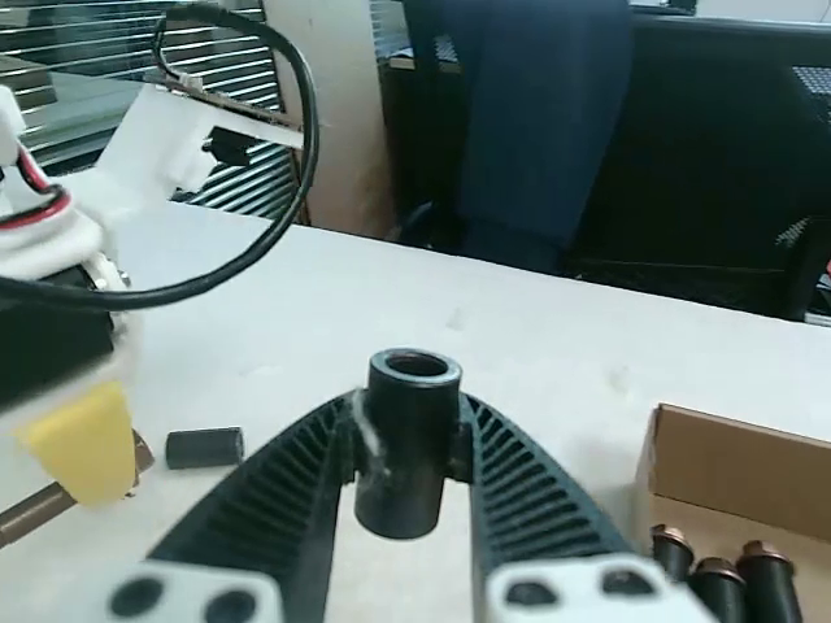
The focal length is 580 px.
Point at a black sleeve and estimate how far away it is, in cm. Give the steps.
Pixel: (412, 493)
Endpoints: (403, 539), (407, 348)
Size in the image = √((407 − 403)² + (539 − 348)²) = 191 px
Actual size ≈ 4.2 cm
Distance from the camera = focal length × actual size ÷ size in the image = 580 × 4.2 ÷ 191 = 12.8 cm
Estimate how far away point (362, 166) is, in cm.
162.7
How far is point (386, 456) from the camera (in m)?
0.12
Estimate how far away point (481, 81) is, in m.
0.50
